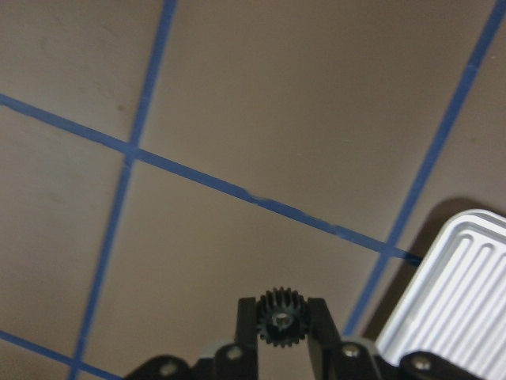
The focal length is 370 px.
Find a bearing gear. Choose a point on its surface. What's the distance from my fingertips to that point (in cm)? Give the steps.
Where the fingertips would meet: pixel (282, 325), depth ≈ 16.0 cm
Bearing gear: pixel (281, 309), depth ≈ 14.1 cm
Forward = object depth - fingertip depth = 14.1 - 16.0 = -1.9 cm
Right of the fingertips ≈ -0.1 cm
Down from the fingertips ≈ -1.3 cm
Straight-line distance = √(forward² + right² + down²) = √((-1.9)² + (-0.1)² + (-1.3)²) = 2.3 cm
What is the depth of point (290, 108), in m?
0.292
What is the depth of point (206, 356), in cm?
11.7
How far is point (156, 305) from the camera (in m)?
0.346
